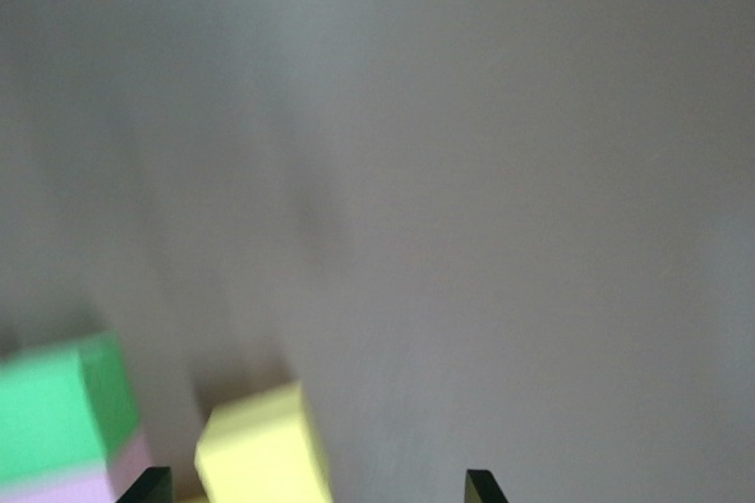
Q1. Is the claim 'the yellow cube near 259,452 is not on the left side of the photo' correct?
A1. no

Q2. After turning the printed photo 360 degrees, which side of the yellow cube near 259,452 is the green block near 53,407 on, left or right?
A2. left

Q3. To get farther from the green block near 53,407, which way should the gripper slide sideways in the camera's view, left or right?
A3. right

